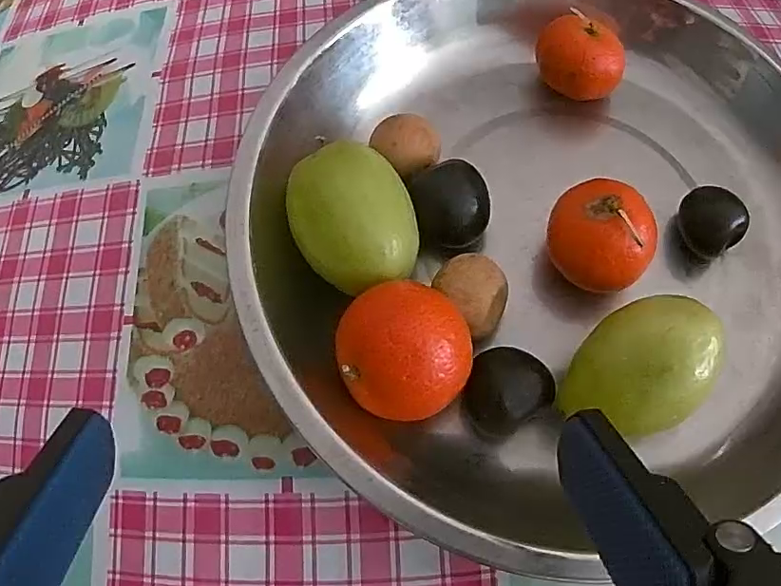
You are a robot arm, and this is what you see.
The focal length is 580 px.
Suppose another picture is butted against this photo's right edge. Is the metal bowl at pixel (701, 109) nearer that shared border than the opposite edge? yes
With y measured upward from the image's bottom edge, which of the green fruit at pixel (352, 225) or the tangerine at pixel (400, 341) comes first when sorting by y ascending? the tangerine
